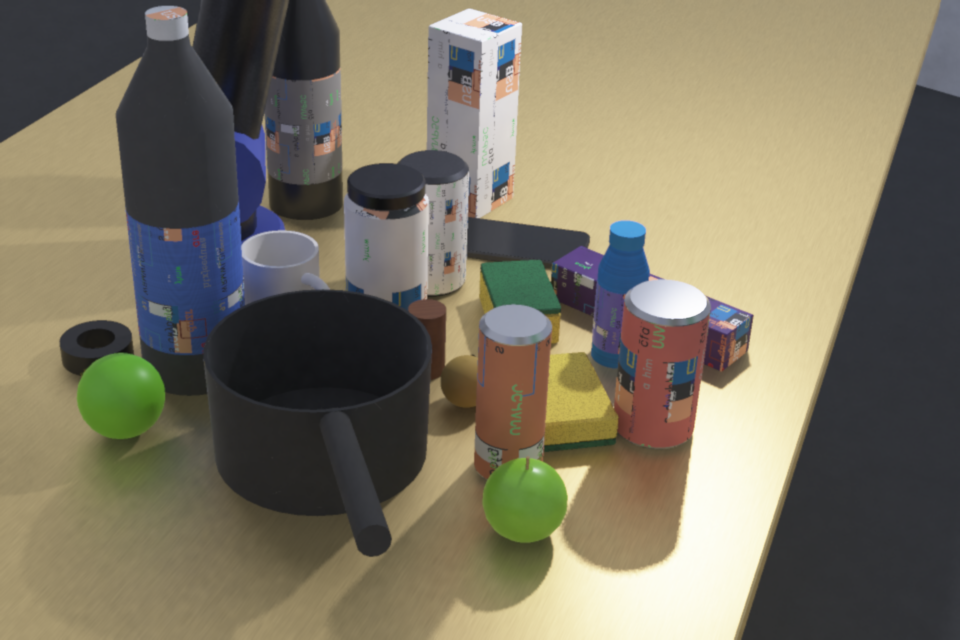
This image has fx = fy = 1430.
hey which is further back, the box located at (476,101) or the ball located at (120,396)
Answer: The box
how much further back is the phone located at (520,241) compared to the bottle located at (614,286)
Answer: Approximately 0.7 feet
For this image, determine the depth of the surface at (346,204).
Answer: Approximately 3.9 feet
